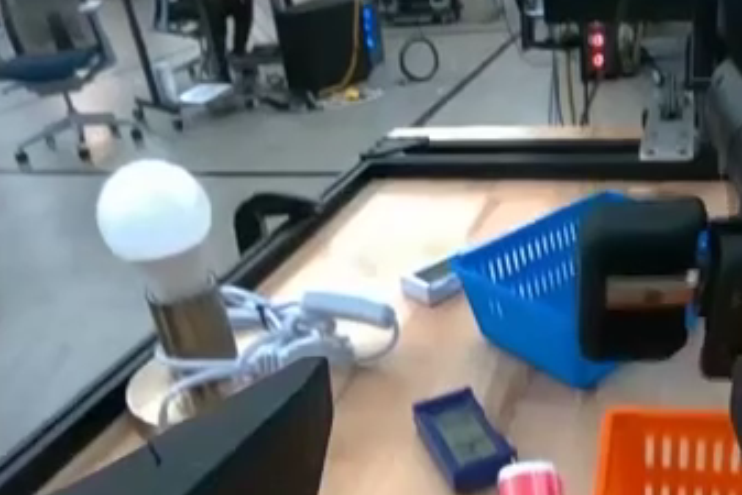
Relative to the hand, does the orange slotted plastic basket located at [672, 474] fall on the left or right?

right

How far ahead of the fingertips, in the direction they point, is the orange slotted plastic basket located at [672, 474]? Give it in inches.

6 in

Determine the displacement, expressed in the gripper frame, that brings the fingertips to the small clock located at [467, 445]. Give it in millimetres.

left: 13 mm, down: 155 mm, forward: 208 mm

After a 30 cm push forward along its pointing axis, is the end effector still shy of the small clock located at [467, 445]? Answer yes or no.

no

